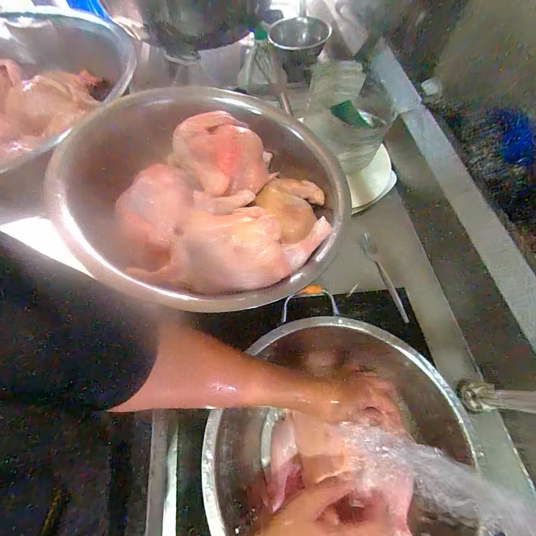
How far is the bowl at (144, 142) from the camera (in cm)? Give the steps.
Edge pixels: (44, 201), (351, 201)
True size ≈ 43.7 cm
Size in pixels = 351 − 44 = 307 px
Focal length ≈ 280 px
Distance = focal length × true size / size in pixels = 280 × 43.7 / 307 = 39.9 cm
